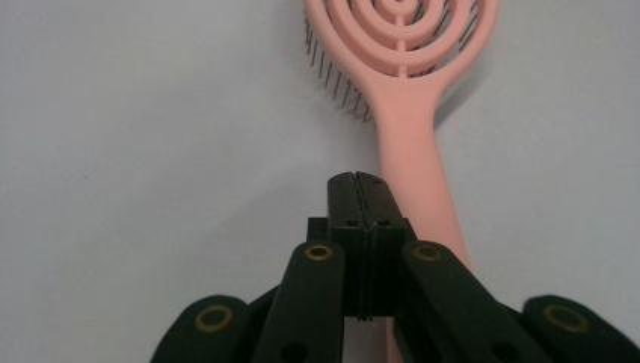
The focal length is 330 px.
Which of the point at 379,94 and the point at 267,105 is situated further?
the point at 267,105

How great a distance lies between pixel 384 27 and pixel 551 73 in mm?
99

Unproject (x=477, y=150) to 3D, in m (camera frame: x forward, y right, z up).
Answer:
(0.136, 0.065, 0.013)

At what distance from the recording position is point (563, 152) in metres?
0.136

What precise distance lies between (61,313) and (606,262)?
19.6 cm

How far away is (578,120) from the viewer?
0.463ft

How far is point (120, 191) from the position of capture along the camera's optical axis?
5.04 inches

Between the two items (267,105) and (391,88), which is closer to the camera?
(391,88)

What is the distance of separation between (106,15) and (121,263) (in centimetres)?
12.1

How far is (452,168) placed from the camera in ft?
0.435

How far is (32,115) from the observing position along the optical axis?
139mm

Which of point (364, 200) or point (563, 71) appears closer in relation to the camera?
point (364, 200)

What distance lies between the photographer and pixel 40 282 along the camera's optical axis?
0.381ft

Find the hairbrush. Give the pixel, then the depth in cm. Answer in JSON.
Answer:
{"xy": [411, 106], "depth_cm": 9.7}

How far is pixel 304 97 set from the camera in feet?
0.471

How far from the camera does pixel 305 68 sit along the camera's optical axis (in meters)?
0.148

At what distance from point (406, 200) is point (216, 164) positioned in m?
0.080

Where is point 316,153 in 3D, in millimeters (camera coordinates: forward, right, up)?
(134, -2, 12)
